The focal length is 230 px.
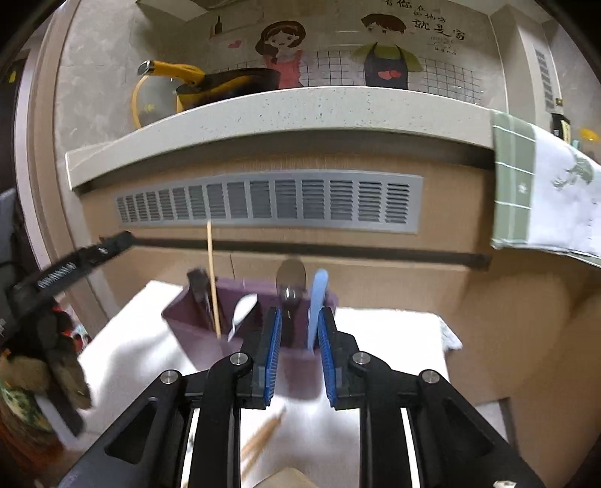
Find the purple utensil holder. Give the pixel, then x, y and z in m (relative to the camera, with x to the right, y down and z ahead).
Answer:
(195, 330), at (-0.104, 0.077, 0.209)

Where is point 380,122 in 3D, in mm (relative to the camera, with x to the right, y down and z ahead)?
(92, -149, 219)

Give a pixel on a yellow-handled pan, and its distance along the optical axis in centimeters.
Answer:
(225,85), 42.5 centimeters

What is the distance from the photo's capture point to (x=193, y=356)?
24.4 centimetres

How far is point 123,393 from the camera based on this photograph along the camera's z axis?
21.2 centimetres

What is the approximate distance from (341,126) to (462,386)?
2.169 feet

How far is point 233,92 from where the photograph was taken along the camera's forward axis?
45.2cm

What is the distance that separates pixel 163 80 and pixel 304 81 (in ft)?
1.674

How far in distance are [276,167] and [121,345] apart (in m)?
0.389

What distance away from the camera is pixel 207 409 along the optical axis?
51 mm

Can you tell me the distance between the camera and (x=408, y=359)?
0.879 ft

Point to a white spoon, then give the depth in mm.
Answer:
(242,310), 241 mm

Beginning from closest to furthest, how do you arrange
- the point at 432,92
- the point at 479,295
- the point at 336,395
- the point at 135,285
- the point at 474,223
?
1. the point at 336,395
2. the point at 474,223
3. the point at 479,295
4. the point at 135,285
5. the point at 432,92

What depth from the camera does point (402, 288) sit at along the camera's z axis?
0.334 m

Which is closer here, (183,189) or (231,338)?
(231,338)

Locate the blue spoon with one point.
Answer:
(317, 304)

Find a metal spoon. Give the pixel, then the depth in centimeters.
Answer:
[291,280], 24.2 centimeters

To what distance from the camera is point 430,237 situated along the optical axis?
289mm

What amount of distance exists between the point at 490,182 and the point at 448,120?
0.115m

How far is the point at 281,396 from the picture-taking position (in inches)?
9.31

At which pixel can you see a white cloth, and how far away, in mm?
(394,327), 324 mm

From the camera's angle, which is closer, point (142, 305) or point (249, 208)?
point (249, 208)

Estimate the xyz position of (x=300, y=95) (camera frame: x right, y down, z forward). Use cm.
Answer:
(0.2, -18.5, 22.2)
